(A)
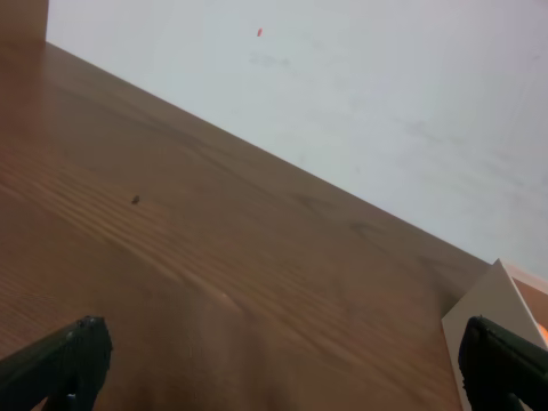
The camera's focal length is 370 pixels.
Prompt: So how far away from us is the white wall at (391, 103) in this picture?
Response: Around 551 millimeters

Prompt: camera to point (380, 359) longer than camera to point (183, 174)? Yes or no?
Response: No

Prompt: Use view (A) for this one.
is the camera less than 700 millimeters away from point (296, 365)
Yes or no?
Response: Yes

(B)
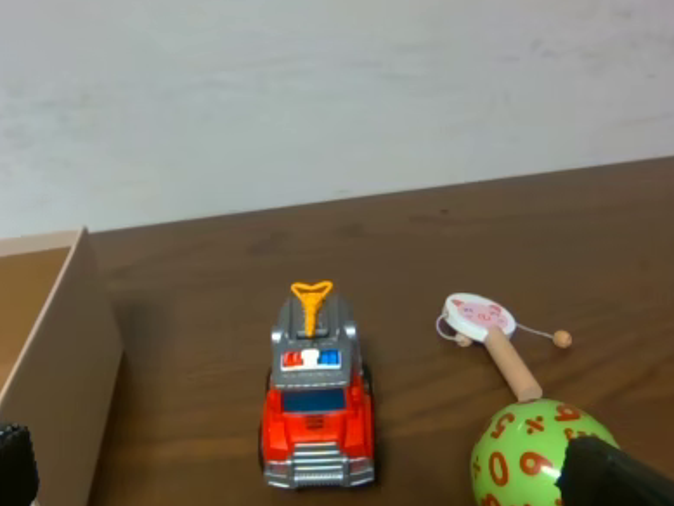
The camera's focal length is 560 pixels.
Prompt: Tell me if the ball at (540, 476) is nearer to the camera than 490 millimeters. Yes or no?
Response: Yes

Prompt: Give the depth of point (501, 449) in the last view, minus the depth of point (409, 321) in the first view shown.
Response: -161 millimeters

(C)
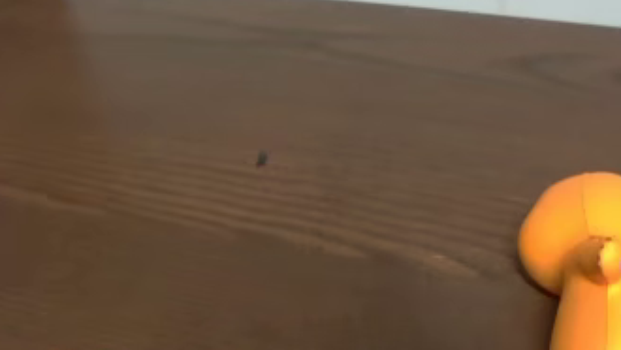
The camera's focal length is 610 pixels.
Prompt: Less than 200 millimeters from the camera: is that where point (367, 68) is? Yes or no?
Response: No

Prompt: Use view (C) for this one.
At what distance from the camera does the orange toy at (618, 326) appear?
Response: Around 218 millimeters

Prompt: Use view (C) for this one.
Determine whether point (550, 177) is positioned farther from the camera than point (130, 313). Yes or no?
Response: Yes

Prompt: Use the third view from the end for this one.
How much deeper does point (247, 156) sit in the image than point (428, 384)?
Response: Around 248 millimeters

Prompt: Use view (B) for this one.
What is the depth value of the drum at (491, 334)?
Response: Around 379 millimeters

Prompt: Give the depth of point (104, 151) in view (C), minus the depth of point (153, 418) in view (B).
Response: 94 millimeters

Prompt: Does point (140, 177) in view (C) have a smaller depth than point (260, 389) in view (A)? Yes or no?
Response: No

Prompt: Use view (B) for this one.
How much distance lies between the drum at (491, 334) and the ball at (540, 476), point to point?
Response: Around 152 millimeters

